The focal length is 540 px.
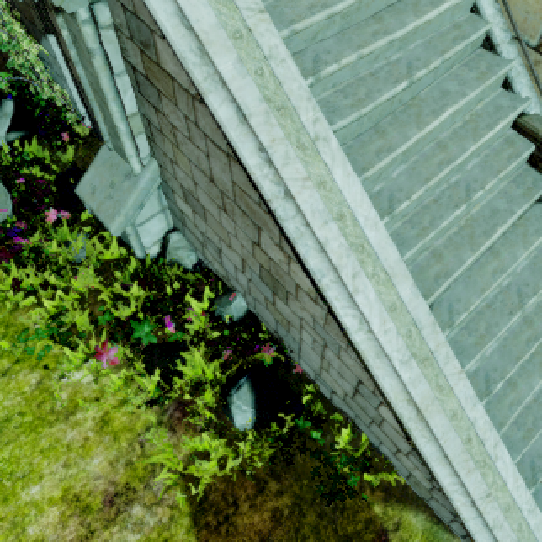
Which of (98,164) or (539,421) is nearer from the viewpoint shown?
(539,421)

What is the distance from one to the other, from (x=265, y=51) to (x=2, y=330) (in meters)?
3.99

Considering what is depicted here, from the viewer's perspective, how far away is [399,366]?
3.83m

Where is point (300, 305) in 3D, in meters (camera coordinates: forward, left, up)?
(4.27, -0.25, -0.27)

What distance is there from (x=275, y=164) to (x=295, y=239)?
55 centimetres

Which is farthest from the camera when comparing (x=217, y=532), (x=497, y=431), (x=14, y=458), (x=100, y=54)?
(x=14, y=458)

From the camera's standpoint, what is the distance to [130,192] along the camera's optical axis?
517 cm

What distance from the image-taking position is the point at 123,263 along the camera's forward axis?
19.7 feet

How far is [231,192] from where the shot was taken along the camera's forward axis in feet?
13.1

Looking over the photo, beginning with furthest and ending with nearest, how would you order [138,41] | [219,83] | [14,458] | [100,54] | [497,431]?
[14,458] → [497,431] → [100,54] → [138,41] → [219,83]

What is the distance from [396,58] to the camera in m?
4.04

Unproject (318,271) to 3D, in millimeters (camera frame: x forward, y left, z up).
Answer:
(3730, -348, -1)

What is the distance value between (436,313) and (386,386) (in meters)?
0.74

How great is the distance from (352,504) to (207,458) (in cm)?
138

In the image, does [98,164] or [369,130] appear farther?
[98,164]

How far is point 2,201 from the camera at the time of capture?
6244 millimetres

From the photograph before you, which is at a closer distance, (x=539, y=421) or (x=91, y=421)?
(x=539, y=421)

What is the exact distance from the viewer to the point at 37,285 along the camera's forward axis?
228 inches

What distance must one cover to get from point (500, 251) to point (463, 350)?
94cm

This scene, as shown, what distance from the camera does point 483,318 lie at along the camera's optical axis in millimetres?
4428

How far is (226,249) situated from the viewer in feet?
16.3

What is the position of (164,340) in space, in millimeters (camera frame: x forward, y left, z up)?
(5691, 1056, -702)

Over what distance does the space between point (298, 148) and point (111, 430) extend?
3.30m
